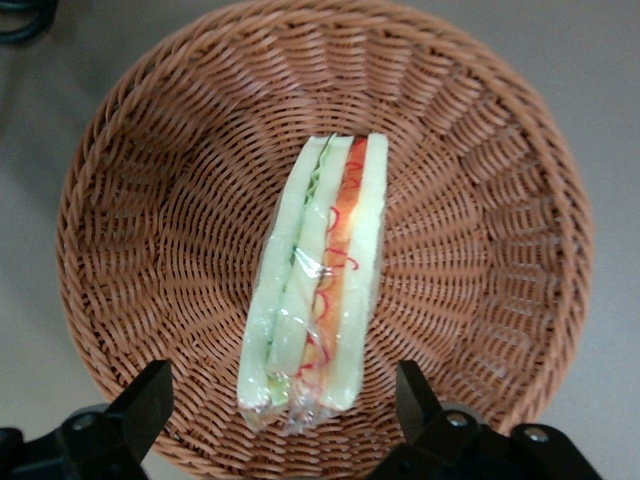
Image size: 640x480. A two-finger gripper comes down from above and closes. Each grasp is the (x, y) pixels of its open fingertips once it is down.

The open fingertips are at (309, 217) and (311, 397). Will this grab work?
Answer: No

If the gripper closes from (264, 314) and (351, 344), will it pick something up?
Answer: No

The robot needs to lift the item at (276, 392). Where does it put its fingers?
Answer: [[219, 298], [405, 324]]

